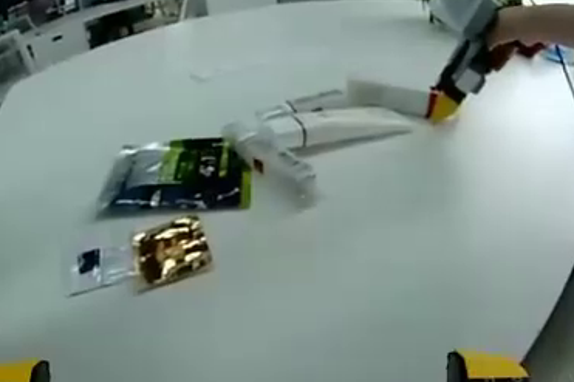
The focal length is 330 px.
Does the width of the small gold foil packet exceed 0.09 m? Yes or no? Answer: no
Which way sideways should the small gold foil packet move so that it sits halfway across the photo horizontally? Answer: right
